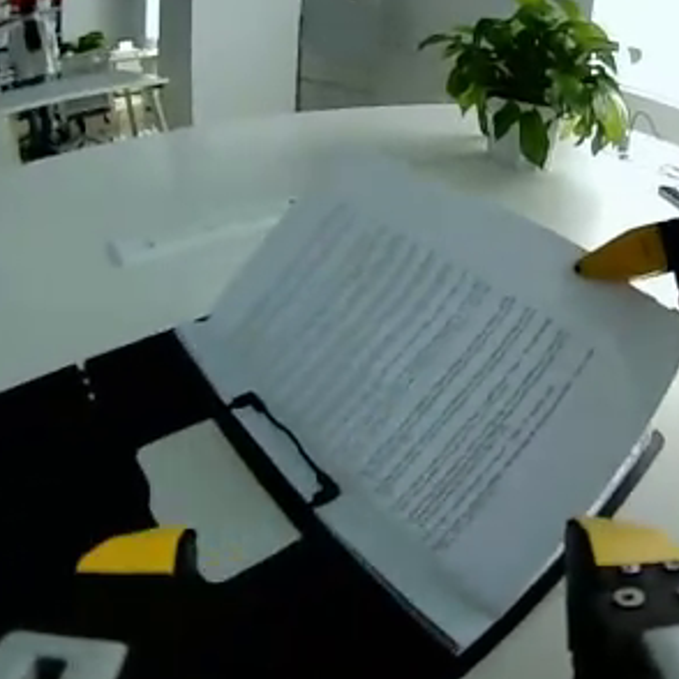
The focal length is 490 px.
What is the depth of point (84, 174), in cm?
71.9
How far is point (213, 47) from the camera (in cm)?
240.2
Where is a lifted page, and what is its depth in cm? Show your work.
Pixel: (430, 379)
Endpoints: (332, 480), (560, 238)
Size in the image = sqrt((560 - 332)^2 + (480 - 238)^2) = 332 px
Actual size ≈ 18.5 cm
Distance from the camera = focal length * actual size / size in the image = 490 * 18.5 / 332 = 27.3 cm
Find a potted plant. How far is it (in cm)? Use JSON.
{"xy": [534, 77], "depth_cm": 73.8}
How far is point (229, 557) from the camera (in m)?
0.210
